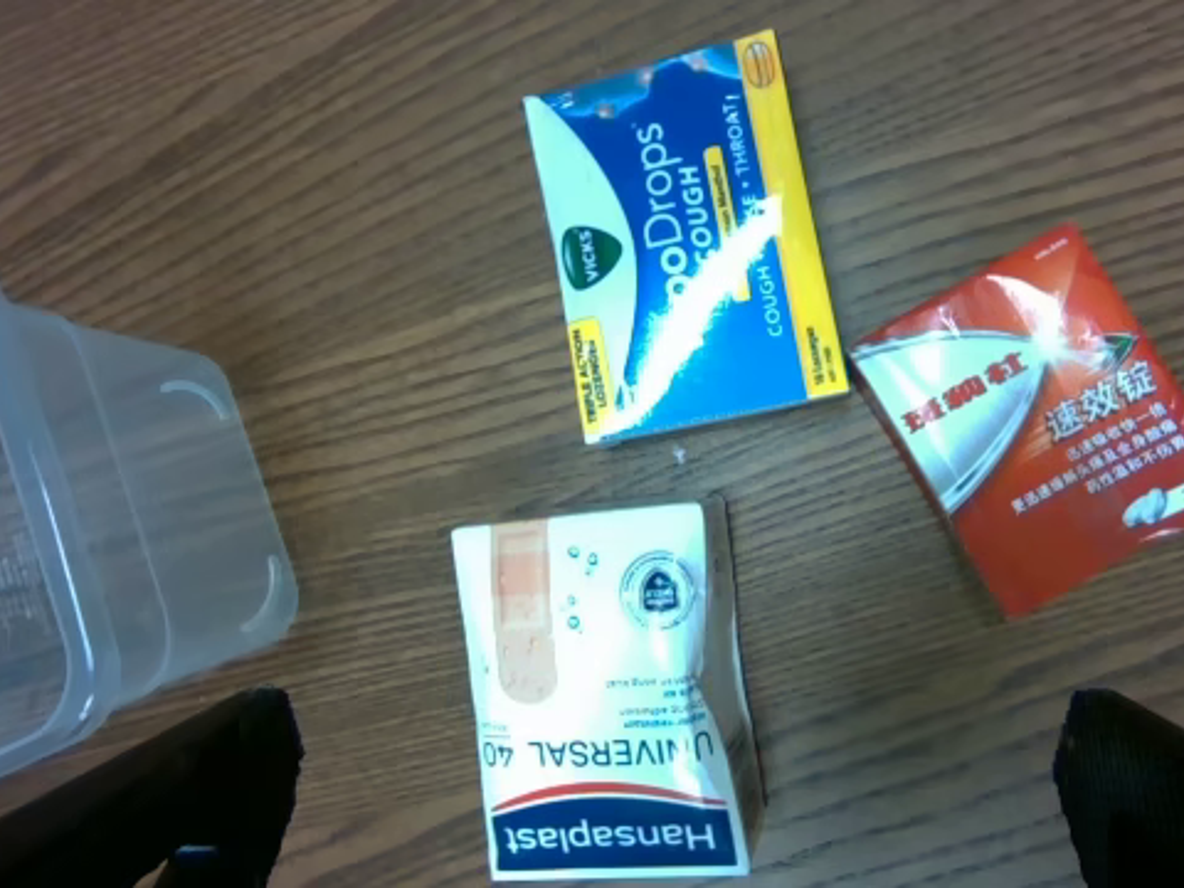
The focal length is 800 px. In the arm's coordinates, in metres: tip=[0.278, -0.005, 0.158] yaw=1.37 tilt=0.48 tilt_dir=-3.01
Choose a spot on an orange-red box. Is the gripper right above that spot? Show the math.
Orange-red box: at (1071, 464)
Going straight down, the gripper lands at: (755, 561)
Error right in the image ≈ 0.086 m
Error up in the image ≈ 0.032 m
Image right, in the arm's axes = (cos(yaw), sin(yaw)) = (cos(1.37), sin(1.37)) = (0.199, 0.980)
Image up, in the arm's axes = (-sin(yaw), cos(yaw)) = (-0.980, 0.199)
Move = error right · image right + error up · image up = 0.086 · (0.199, 0.980) + 0.032 · (-0.980, 0.199) = (-0.014, 0.091) m
New position = tip + move = (0.278, -0.005) + (-0.014, 0.091) = (0.264, 0.086) m
Distance to move = √((-0.014)² + 0.091²) = 0.092 m
Lined up (within 0.02 m)? 0.092 ≥ 0.02, so no
